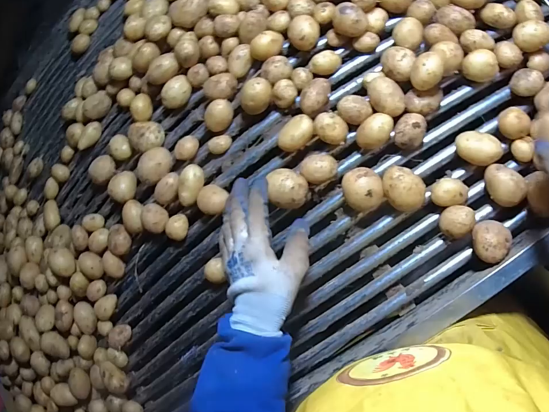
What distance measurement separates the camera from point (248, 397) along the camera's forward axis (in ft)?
1.032

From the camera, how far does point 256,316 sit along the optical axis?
14.27 inches

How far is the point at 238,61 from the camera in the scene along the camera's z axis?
51.2cm

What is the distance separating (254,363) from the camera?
33.1 cm

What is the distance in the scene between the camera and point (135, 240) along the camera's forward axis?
0.587m

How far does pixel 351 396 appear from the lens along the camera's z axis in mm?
193

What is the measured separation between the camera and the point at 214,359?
0.349 meters

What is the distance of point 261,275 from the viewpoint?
36.7 centimetres
